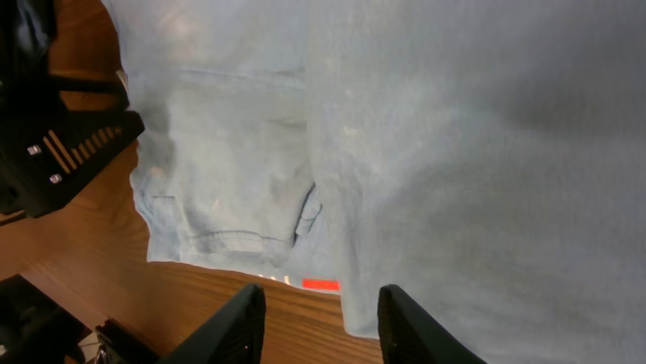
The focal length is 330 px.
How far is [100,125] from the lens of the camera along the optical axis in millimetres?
228

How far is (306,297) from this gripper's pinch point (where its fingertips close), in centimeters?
17.3

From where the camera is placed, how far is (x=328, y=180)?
21.0 cm

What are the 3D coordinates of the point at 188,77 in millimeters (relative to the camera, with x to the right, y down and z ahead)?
(-105, -82, 260)

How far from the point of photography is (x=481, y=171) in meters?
0.16

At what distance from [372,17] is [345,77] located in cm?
3.4

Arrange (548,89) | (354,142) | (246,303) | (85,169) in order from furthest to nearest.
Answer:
(85,169) > (354,142) > (548,89) > (246,303)

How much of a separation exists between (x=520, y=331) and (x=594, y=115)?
11.5 centimetres

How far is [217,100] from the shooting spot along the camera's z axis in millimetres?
249

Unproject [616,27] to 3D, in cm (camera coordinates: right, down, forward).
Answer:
(11.4, -5.9, 12.6)

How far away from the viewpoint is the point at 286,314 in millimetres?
275

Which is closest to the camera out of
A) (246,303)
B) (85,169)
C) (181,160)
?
(246,303)

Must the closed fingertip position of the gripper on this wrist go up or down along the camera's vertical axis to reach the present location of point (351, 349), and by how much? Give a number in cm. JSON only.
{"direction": "down", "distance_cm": 9.2}

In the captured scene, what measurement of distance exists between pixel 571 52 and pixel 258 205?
207 mm

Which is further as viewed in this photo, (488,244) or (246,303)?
(488,244)

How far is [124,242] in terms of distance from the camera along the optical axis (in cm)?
39.9

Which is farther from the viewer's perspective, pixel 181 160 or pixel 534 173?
pixel 181 160

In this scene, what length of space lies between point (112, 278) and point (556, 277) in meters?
0.51

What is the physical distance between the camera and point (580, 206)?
14.6 cm

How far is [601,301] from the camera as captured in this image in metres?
0.15

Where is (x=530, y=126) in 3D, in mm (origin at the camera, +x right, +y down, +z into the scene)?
(96, -24, 148)

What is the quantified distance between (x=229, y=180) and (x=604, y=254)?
0.24m

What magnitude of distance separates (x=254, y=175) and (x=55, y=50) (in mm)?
309

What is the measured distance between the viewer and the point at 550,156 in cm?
14.7

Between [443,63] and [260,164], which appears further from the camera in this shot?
[260,164]

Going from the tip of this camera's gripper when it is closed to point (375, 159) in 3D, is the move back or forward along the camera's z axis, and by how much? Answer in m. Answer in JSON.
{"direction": "forward", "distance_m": 0.097}

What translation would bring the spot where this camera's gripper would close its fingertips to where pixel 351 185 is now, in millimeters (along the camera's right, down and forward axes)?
(20, -32, 109)
